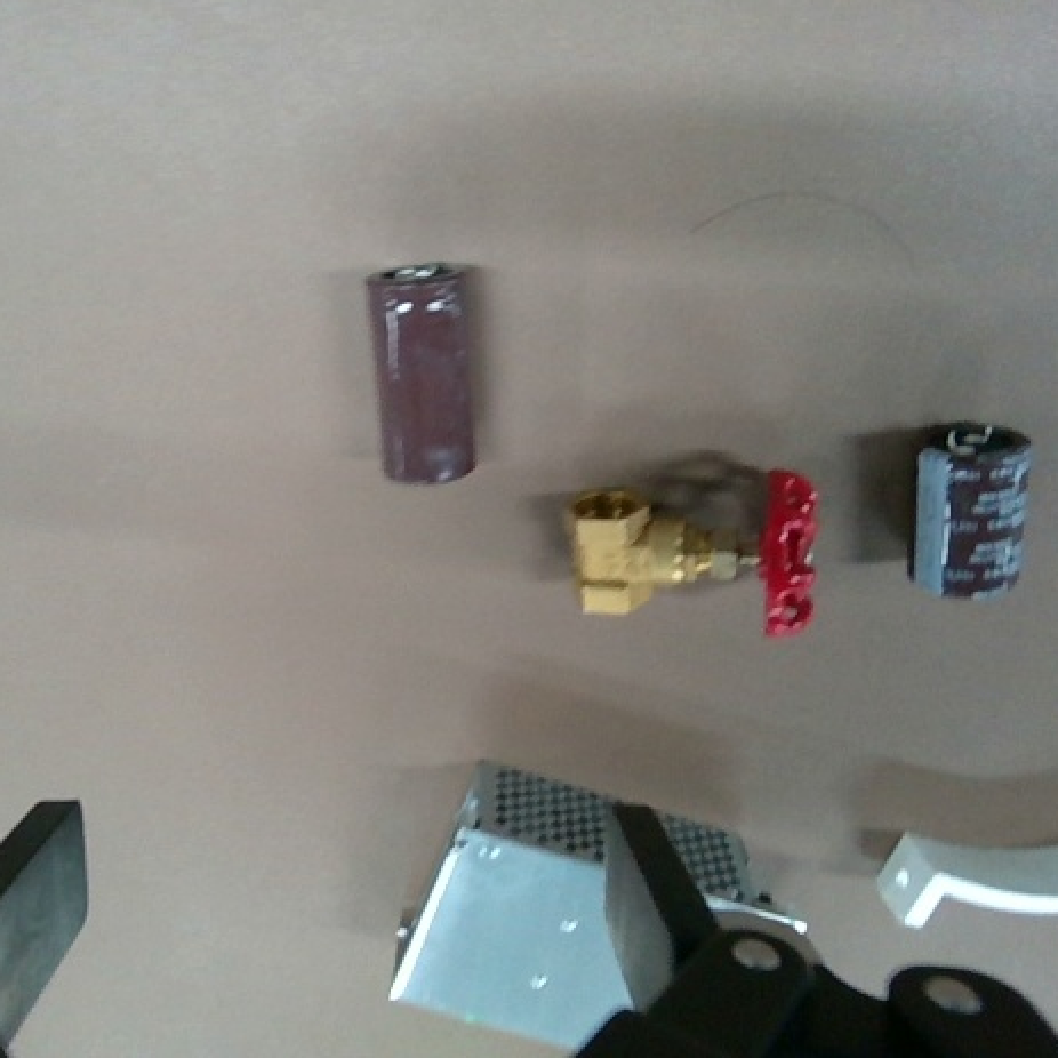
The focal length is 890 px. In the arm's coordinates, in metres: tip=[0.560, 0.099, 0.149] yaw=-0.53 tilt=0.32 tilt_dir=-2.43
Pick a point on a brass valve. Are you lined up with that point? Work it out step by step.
Brass valve: pixel (629, 549)
Where the gripper would land: (416, 529)
Error right in the picture ≈ 0.068 m
Error up in the picture ≈ 0.005 m (measured parallel to the ground, though from here the point appears below the landing spot)
Picture right, in the arm's axes = (cos(yaw), sin(yaw)) = (cos(-0.53), sin(-0.53)) = (0.863, -0.506)
Picture up, in the arm's axes = (-sin(yaw), cos(yaw)) = (0.506, 0.863)
Move = error right × picture right + error up × picture up = 0.068 × (0.863, -0.506) + 0.005 × (0.506, 0.863) = (0.061, -0.030) m
Target = tip + move = (0.560, 0.099) + (0.061, -0.030) = (0.621, 0.069) m
Length of the move = √(0.061² + (-0.030)²) = 0.068 m
Lined up (within 0.02 m)? 0.068 ≥ 0.02, so no
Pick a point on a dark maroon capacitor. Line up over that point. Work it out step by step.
Dark maroon capacitor: pixel (417, 302)
Where the gripper would land: (416, 529)
Error right in the picture ≈ 0.004 m
Error up in the picture ≈ 0.081 m
Picture right, in the arm's axes = (cos(yaw), sin(yaw)) = (cos(-0.53), sin(-0.53)) = (0.863, -0.506)
Picture up, in the arm's axes = (-sin(yaw), cos(yaw)) = (0.506, 0.863)
Move = error right × picture right + error up × picture up = 0.004 × (0.863, -0.506) + 0.081 × (0.506, 0.863) = (0.044, 0.068) m
Target = tip + move = (0.560, 0.099) + (0.044, 0.068) = (0.604, 0.167) m
Length of the move = √(0.044² + 0.068²) = 0.081 m
Lined up to begin with (within 0.02 m)? 0.081 ≥ 0.02, so no
